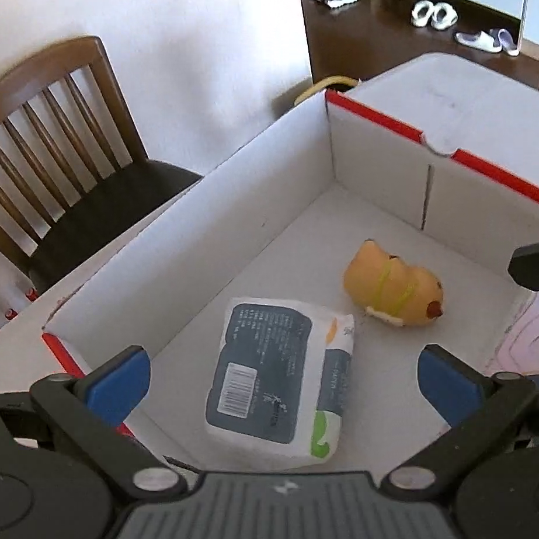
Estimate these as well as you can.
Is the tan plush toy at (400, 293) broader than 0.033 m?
yep
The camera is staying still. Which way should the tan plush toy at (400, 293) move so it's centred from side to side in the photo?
left
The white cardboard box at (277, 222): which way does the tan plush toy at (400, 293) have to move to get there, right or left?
left
